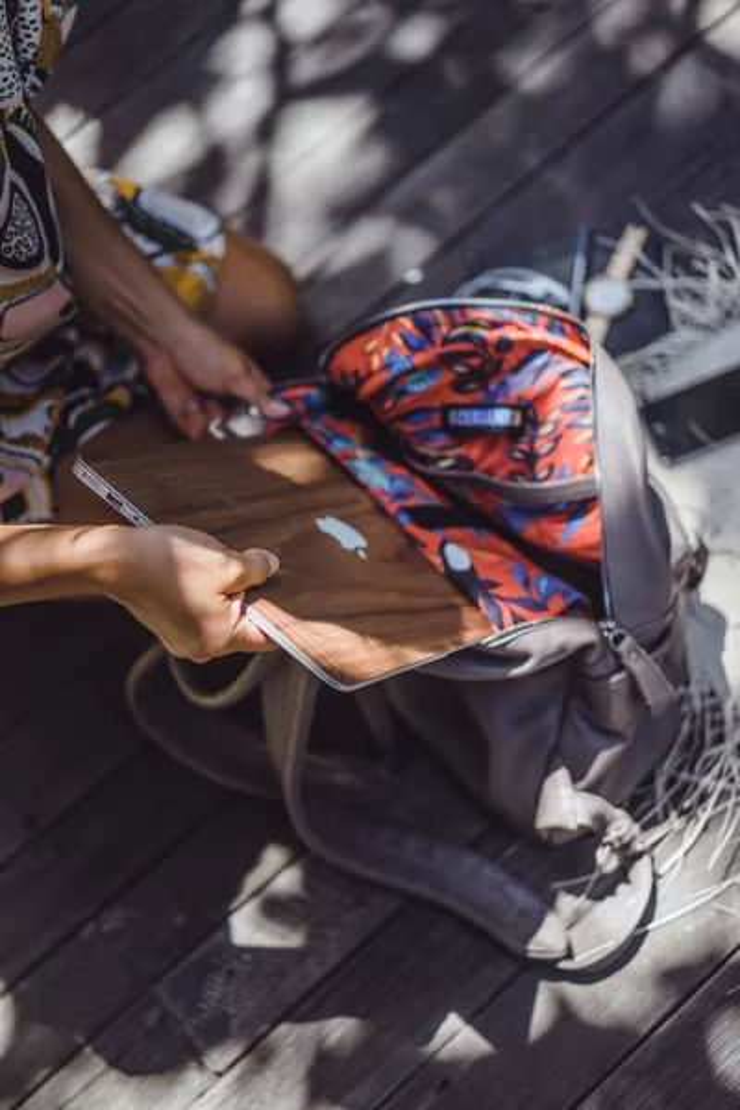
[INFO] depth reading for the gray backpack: 122.1 cm.
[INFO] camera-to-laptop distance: 114.1 cm.
